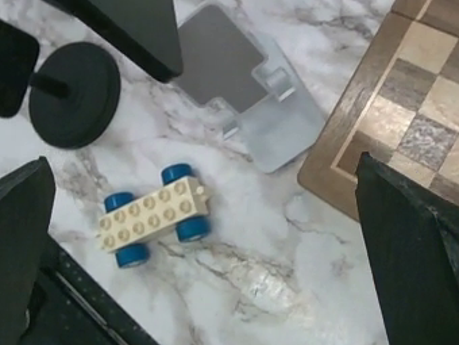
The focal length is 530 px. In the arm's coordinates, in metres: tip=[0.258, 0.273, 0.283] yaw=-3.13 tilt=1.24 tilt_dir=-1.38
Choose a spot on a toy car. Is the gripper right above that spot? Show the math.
Toy car: at (150, 214)
Going straight down, the gripper lands at: (389, 232)
Error right in the image ≈ -0.185 m
Error up in the image ≈ 0.022 m
Image right, in the arm's axes = (cos(yaw), sin(yaw)) = (cos(-3.13), sin(-3.13)) = (-1.000, -0.012)
Image up, in the arm's axes = (-sin(yaw), cos(yaw)) = (0.012, -1.000)
Move = error right × image right + error up × image up = -0.185 × (-1.000, -0.012) + 0.022 × (0.012, -1.000) = (0.185, -0.020) m
Goal = tip + move = (0.258, 0.273) + (0.185, -0.020) = (0.443, 0.253) m
Length of the move = √(0.185² + (-0.020)²) = 0.186 m
Lined up (within 0.02 m)? 0.186 ≥ 0.02, so no
